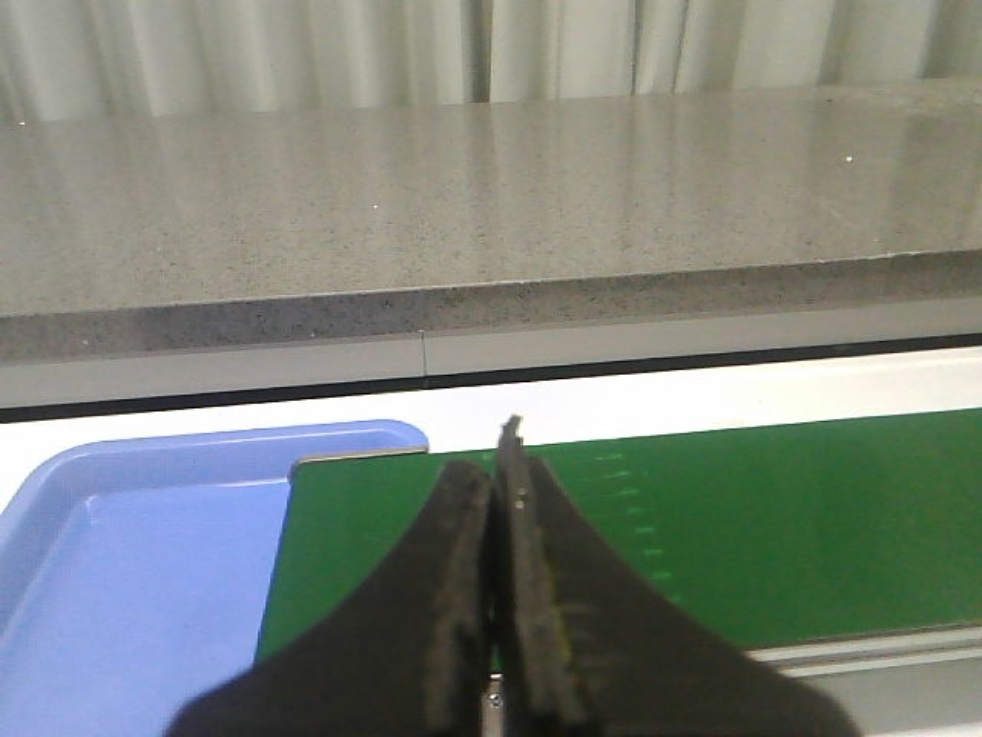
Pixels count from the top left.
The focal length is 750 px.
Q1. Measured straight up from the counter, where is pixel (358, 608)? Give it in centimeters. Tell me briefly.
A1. Measured up from the counter, pixel (358, 608) is at 19.3 cm.

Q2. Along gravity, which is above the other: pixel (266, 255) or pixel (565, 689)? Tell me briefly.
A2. The one that's higher is pixel (565, 689).

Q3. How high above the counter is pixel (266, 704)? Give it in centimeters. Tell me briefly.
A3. Relative to the counter, the height of pixel (266, 704) is 19.9 cm.

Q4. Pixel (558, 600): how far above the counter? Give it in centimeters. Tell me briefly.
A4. Pixel (558, 600) is 19.3 cm above the counter.

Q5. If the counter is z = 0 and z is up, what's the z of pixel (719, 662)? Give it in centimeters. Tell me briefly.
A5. Relative to the counter, the height of pixel (719, 662) is 19.7 cm.

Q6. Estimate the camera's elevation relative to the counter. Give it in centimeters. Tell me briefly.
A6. The lens's height over the counter is 25.4 cm.

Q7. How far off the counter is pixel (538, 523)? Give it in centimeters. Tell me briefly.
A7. Pixel (538, 523) is 18.8 cm above the counter.

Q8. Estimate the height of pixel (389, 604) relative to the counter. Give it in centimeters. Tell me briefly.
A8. Measured up from the counter, pixel (389, 604) is at 19.3 cm.

